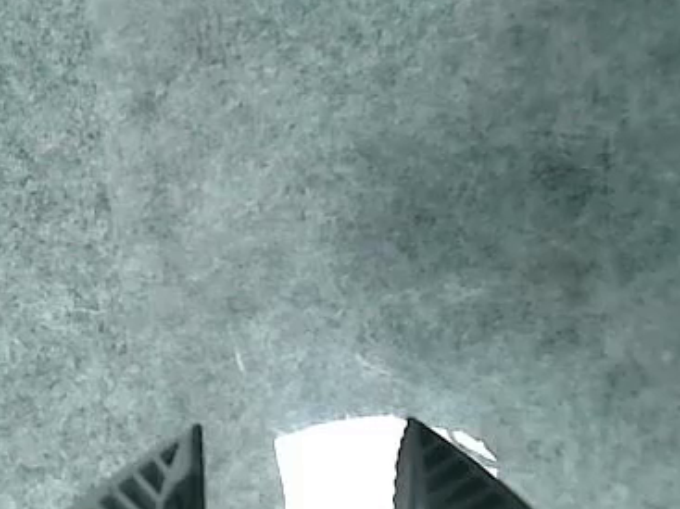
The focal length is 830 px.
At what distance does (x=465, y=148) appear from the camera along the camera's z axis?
16.1 centimetres

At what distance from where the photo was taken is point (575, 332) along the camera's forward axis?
0.520 ft

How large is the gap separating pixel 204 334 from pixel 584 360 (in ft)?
0.25

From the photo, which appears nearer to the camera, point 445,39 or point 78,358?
point 445,39

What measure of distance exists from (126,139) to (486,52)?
0.07m

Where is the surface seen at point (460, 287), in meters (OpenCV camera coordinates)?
(0.023, 0.006, 0.163)

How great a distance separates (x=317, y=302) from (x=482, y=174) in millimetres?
41

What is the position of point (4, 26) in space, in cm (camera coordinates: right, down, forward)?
(-7.3, -5.0, 18.2)

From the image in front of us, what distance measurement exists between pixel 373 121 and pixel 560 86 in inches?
1.34

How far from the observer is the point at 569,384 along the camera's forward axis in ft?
0.52

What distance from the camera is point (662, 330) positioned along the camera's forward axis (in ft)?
0.51

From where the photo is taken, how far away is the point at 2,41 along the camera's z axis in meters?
0.18

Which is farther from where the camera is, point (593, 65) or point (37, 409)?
point (37, 409)

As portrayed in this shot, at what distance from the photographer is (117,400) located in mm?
183

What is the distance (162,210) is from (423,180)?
0.182 ft

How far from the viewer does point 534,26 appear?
0.16m

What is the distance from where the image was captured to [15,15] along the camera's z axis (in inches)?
7.12

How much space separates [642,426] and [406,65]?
80 millimetres

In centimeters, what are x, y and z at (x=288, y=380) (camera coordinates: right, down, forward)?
(-1.1, 2.6, 17.3)

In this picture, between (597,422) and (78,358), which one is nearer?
(597,422)

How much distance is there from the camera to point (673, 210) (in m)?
0.15
